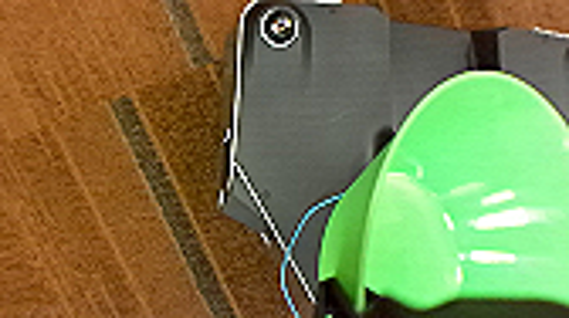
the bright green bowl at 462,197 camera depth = 191 mm.
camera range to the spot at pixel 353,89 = 431 mm.
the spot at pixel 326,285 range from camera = 133 mm.
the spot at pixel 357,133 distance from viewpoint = 424 mm.
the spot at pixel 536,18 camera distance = 843 mm.
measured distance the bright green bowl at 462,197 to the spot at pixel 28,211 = 793 mm.
